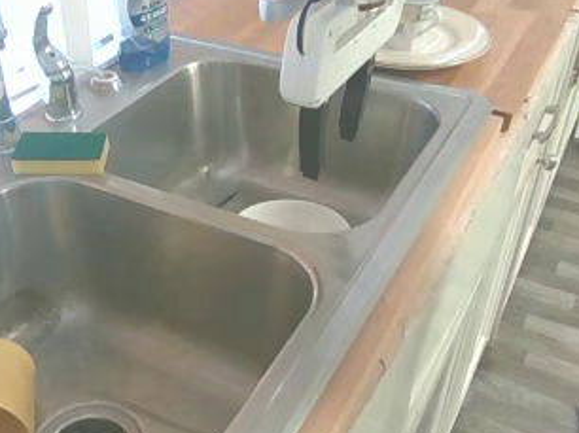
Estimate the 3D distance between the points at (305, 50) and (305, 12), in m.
0.032
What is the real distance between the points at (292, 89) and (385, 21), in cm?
15.7
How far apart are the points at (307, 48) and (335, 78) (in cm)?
5.5
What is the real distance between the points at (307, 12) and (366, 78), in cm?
17.5
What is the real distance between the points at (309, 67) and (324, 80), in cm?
2.3
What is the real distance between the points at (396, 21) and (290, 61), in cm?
18.8
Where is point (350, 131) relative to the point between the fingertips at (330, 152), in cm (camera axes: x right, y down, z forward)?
2.6, -2.3, 2.3
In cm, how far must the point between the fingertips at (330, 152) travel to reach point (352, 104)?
5.5
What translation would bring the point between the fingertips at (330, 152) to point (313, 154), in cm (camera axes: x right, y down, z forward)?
-2.5, 0.4, -5.0
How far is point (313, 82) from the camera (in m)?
0.611
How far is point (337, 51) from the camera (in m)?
0.631
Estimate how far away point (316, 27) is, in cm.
59.7
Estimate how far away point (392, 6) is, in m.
0.723
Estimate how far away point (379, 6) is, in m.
0.648
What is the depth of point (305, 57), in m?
0.607
